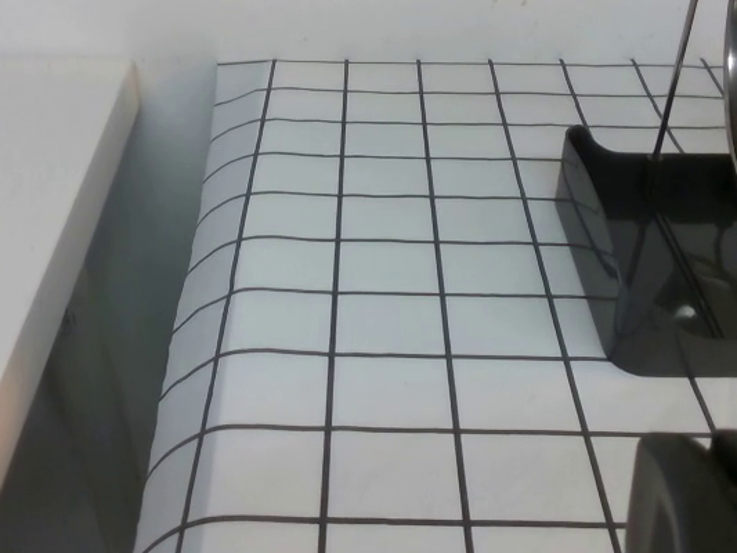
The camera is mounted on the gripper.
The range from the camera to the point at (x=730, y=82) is 40 centimetres.
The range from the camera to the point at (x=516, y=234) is 43 centimetres.
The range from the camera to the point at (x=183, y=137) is 64 centimetres.
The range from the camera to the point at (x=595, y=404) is 34 centimetres.
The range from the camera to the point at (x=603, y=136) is 52 centimetres.
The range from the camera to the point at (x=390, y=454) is 32 centimetres.
